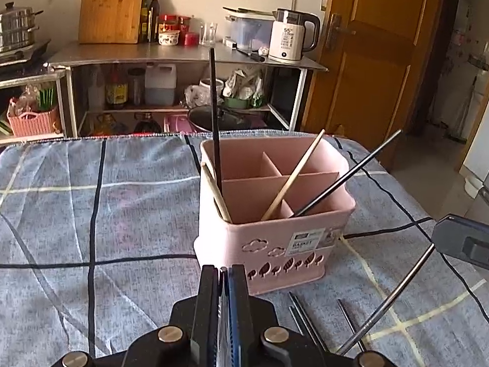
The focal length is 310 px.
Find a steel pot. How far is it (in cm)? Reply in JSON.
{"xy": [10, 30], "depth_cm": 91.6}
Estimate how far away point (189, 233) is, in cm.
38.6
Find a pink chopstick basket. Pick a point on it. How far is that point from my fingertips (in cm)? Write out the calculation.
Where the fingertips would meet: at (224, 274), depth: about 13.1 cm
Pink chopstick basket: at (282, 251), depth: about 29.8 cm
Forward = object depth - fingertip depth = 29.8 - 13.1 = 16.7 cm
Right of the fingertips: about 5.7 cm
Down from the fingertips: about 2.2 cm
Straight-line distance = sqrt(forward^2 + right^2 + down^2) = sqrt(16.7^2 + 5.7^2 + 2.2^2) = 17.8 cm
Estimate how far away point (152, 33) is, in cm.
135.0
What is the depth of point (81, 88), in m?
1.272
